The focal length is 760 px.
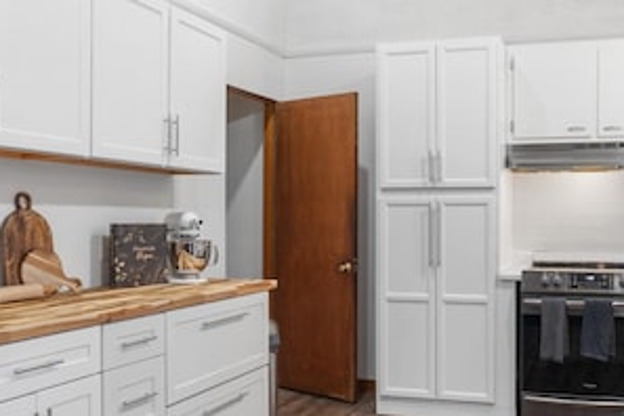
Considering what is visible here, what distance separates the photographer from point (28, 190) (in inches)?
131

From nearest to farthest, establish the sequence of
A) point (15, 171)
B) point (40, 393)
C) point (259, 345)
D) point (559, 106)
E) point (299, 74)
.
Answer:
point (40, 393), point (15, 171), point (259, 345), point (559, 106), point (299, 74)

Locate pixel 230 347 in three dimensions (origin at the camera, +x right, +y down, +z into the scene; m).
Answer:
(-0.37, 0.65, 3.56)

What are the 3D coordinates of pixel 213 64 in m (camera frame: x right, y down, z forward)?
(-0.50, -0.75, 4.10)

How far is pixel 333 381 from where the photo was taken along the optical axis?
5.17 meters

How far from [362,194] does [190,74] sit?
6.88 ft

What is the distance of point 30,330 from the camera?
2.37 meters

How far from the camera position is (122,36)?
339 centimetres

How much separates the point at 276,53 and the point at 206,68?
1.77 meters

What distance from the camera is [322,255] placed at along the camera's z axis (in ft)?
17.2

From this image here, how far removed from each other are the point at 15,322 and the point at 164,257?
1442mm

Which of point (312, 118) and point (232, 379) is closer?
point (232, 379)

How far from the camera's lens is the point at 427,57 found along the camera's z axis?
4706 mm

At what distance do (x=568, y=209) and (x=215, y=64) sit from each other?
8.27 ft

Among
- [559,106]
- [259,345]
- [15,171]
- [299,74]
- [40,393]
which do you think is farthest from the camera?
[299,74]

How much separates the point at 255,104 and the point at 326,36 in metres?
0.73

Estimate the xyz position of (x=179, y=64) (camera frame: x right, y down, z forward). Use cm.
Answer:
(-63, -69, 379)

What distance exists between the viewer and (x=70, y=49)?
3095mm

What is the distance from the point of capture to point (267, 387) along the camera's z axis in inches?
155

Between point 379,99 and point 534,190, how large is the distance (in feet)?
4.13

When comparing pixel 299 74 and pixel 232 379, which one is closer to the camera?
pixel 232 379

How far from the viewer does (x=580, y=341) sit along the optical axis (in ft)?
13.8

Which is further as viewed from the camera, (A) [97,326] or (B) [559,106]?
(B) [559,106]
